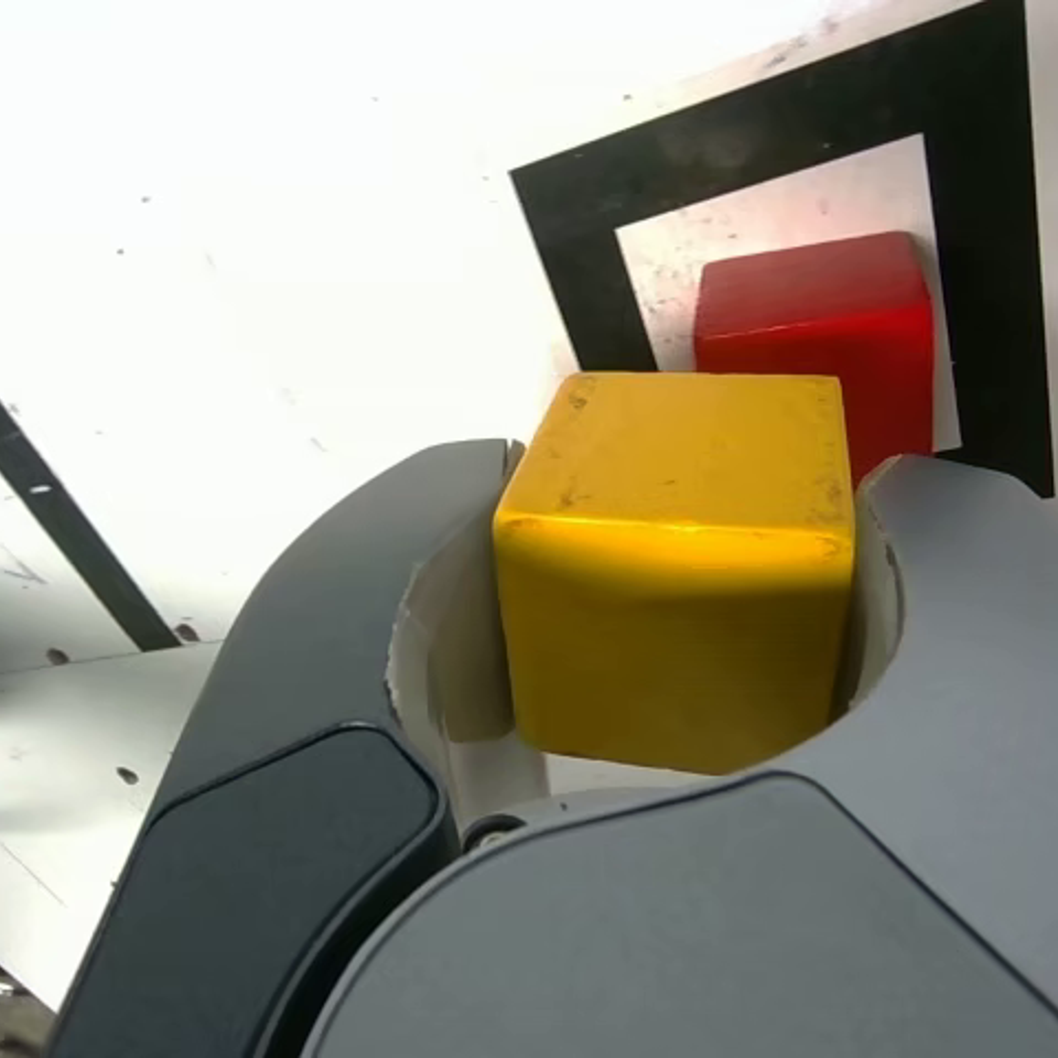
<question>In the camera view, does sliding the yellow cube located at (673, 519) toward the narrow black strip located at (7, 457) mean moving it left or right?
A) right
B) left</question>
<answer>B) left</answer>
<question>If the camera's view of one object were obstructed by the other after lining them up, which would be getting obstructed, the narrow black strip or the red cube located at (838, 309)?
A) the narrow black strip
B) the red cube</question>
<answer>A) the narrow black strip</answer>
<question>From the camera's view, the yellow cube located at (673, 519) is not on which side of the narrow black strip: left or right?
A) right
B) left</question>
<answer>B) left</answer>
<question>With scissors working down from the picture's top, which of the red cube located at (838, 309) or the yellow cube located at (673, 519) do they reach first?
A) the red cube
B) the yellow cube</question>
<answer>A) the red cube</answer>
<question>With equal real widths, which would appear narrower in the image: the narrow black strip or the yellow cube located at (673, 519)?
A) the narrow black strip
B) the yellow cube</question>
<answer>A) the narrow black strip</answer>
